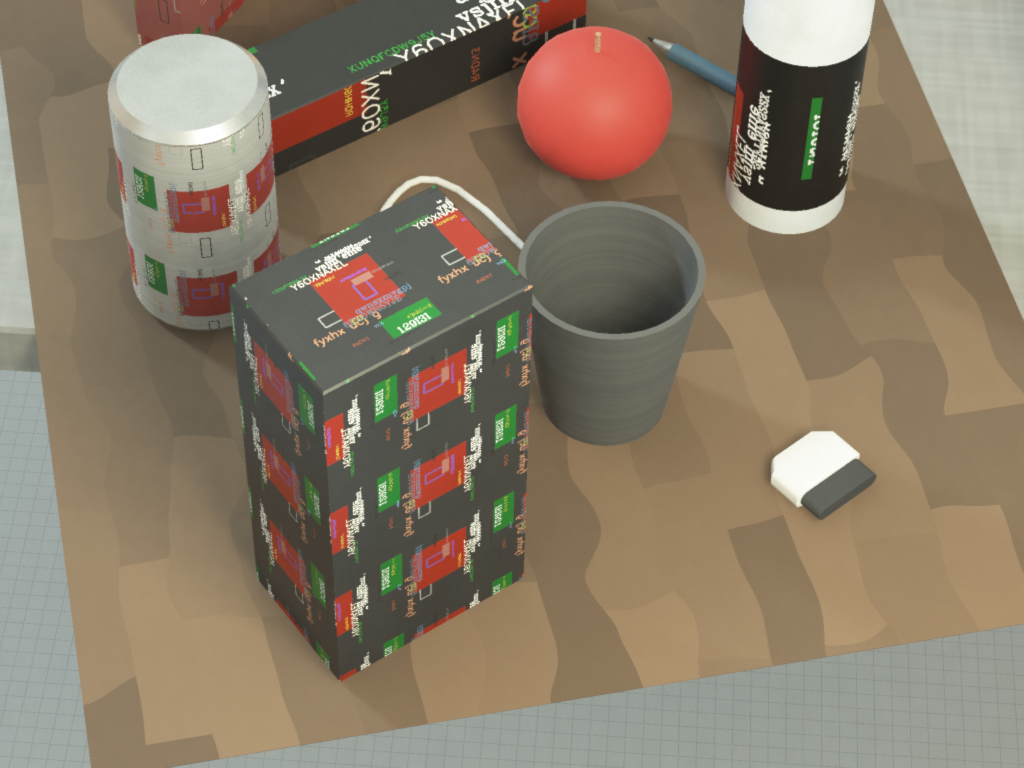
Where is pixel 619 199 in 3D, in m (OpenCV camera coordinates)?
(0.049, -0.085, 1.247)

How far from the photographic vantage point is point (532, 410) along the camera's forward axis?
116.5 centimetres

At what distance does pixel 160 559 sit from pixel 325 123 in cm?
24.2

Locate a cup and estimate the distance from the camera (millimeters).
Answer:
[609, 293], 1162 millimeters

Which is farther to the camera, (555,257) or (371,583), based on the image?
(555,257)

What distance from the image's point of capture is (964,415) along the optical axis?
116.7 centimetres

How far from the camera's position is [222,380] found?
3.851 feet

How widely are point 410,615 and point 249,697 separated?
0.071 meters

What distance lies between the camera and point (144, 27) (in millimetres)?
1297

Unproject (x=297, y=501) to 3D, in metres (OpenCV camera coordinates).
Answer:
(-0.080, 0.044, 1.015)

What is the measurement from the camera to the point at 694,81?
4.261ft

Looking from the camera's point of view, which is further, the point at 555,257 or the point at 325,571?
the point at 555,257

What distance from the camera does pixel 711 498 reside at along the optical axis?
1136mm

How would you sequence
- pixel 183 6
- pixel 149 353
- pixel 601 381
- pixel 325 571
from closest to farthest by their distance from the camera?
pixel 325 571 < pixel 601 381 < pixel 149 353 < pixel 183 6

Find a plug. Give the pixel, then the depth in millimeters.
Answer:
(820, 473), 1132 millimeters

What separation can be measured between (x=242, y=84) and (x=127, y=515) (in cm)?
18.5

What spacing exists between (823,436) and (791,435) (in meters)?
0.018

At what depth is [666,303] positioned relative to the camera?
1148mm

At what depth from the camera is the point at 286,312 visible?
3.152 feet
